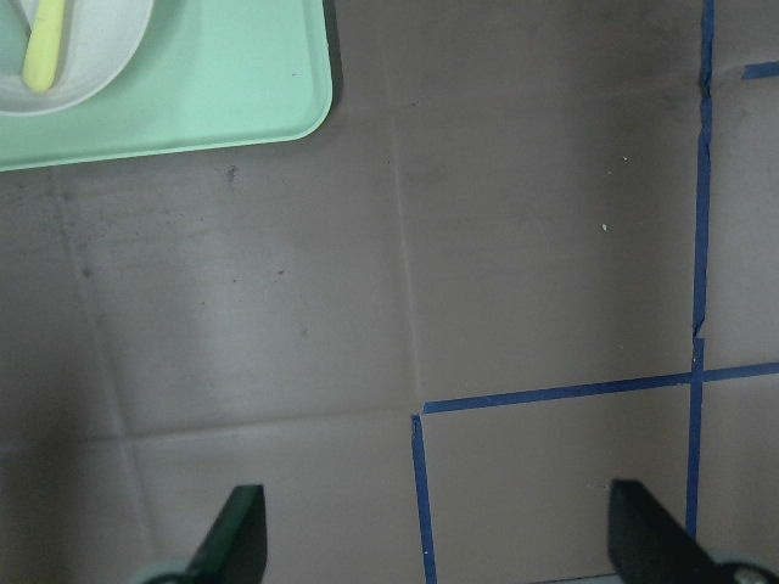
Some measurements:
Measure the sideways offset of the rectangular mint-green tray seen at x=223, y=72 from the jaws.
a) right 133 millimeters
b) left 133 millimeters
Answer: b) left 133 millimeters
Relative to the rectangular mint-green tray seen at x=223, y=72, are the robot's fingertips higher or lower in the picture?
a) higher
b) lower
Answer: b) lower
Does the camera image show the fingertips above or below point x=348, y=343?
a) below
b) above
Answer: a) below
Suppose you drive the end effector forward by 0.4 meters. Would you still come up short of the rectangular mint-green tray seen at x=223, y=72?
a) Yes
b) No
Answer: b) No
